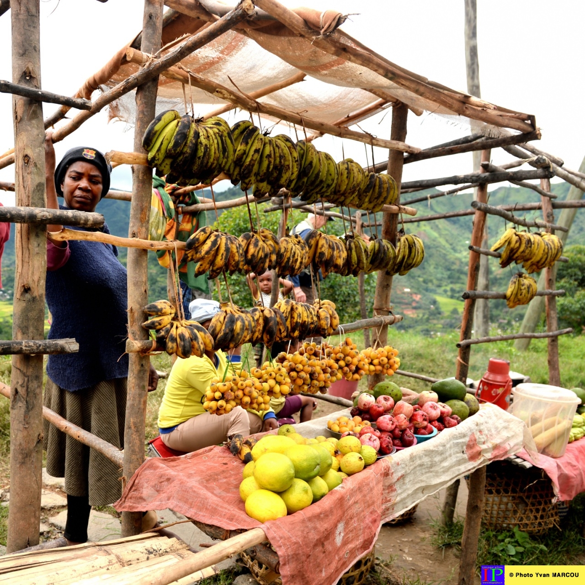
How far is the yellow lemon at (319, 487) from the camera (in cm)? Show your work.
Opposite edges: (315, 476), (321, 498)
Real size ~ 9.5 cm
Apparent size = sqrt((321 - 315)**2 + (498 - 476)**2) = 23 px
Focal length ~ 490 px
Depth = focal length * real size / apparent size = 490 * 9.5 / 23 = 202.4 cm
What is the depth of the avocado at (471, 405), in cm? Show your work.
Opposite edges: (467, 392), (474, 414)
Real size ~ 15.1 cm
Apparent size = sqrt((474 - 467)**2 + (414 - 392)**2) = 23 px
Depth = focal length * real size / apparent size = 490 * 15.1 / 23 = 321.7 cm
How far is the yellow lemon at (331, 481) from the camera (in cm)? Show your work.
Opposite edges: (327, 471), (337, 486)
Real size ~ 8.2 cm
Apparent size = sqrt((337 - 327)**2 + (486 - 471)**2) = 18 px
Depth = focal length * real size / apparent size = 490 * 8.2 / 18 = 223.2 cm
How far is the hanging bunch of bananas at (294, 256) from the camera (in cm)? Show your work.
Opposite edges: (292, 235), (292, 275)
Real size ~ 23.8 cm
Apparent size = 275 - 235 = 40 px
Depth = focal length * real size / apparent size = 490 * 23.8 / 40 = 291.6 cm
